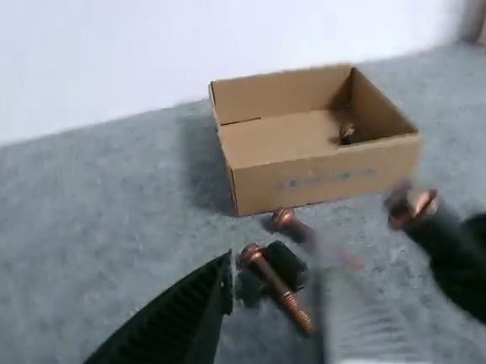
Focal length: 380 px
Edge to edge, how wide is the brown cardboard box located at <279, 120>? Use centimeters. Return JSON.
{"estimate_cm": 16.6}
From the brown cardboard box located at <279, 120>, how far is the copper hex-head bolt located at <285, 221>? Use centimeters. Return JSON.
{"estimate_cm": 16.6}
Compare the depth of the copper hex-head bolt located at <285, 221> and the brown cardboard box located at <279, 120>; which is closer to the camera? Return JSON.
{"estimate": "copper hex-head bolt"}
